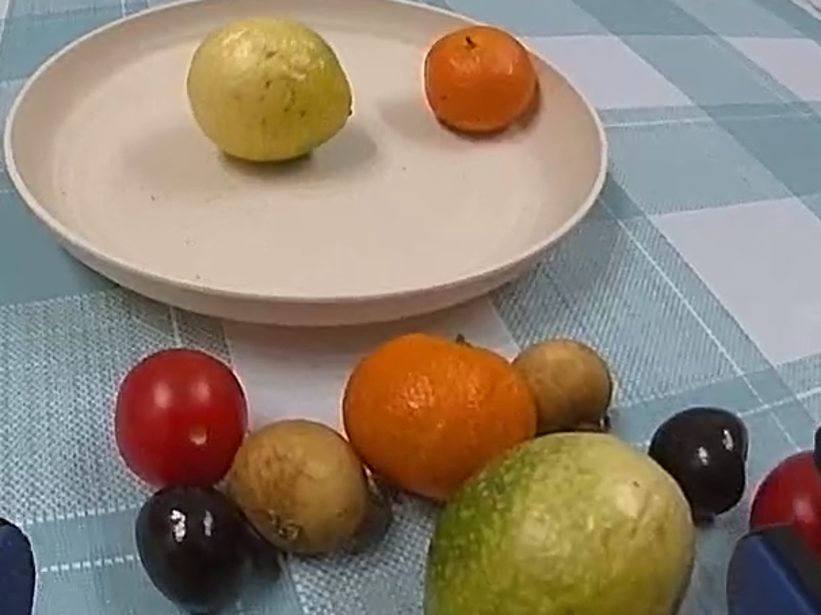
Operator: Which way does the yellow guava seen at <267, 88> need to move, left or right, to be horizontally centred in the photo?
(A) right (B) left
Robot: (A)
Operator: Is the width of the yellow guava seen at <267, 88> smaller than 30mm?
(A) No (B) Yes
Robot: (A)
Operator: Please say whether the cream plate seen at <132, 221> appears left or right of the green guava seen at <558, 566> in the photo.
(A) left (B) right
Robot: (A)
Operator: Using the cream plate seen at <132, 221> as the anchor, which vertical direction in the image is the green guava seen at <558, 566>? Pick up or down.
(A) up (B) down
Robot: (B)
Operator: On the screen, to get to the yellow guava seen at <267, 88>, which vertical direction does the green guava seen at <558, 566> need to take?
(A) down (B) up
Robot: (B)
Operator: To reach where the green guava seen at <558, 566> sits, must the cream plate seen at <132, 221> move closer to the camera or farther from the camera?
(A) closer (B) farther
Robot: (A)
Operator: Using the yellow guava seen at <267, 88> as the baseline, is the green guava seen at <558, 566> closer to the camera or farther from it?
(A) farther (B) closer
Robot: (B)
